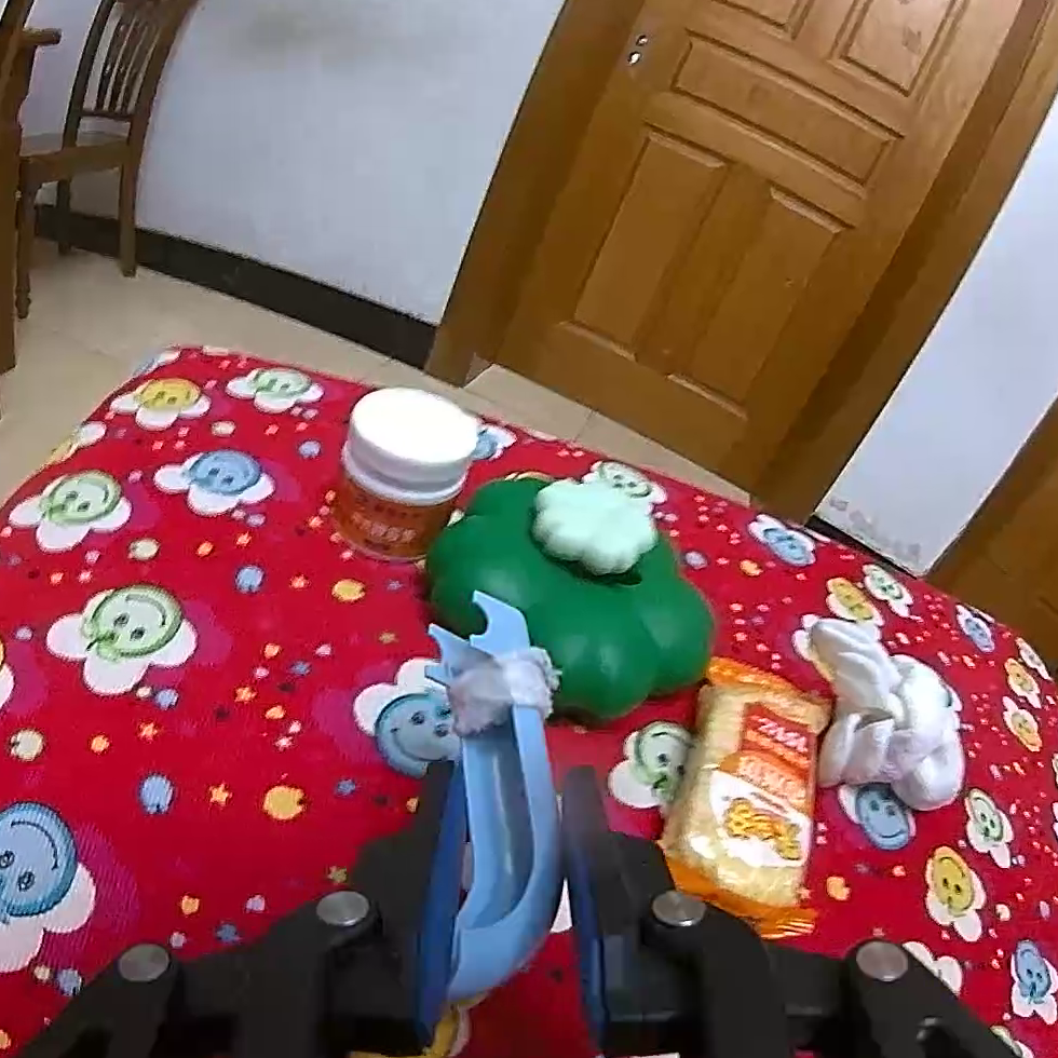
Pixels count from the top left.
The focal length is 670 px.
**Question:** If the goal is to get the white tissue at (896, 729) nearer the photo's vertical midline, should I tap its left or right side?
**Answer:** right

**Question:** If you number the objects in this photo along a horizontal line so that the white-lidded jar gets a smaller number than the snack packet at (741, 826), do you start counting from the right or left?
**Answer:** left

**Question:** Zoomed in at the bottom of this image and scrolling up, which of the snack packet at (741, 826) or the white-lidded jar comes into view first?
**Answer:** the snack packet

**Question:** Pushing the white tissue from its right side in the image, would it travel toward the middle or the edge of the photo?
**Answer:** the middle

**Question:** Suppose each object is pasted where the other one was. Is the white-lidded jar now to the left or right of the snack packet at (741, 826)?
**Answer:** right

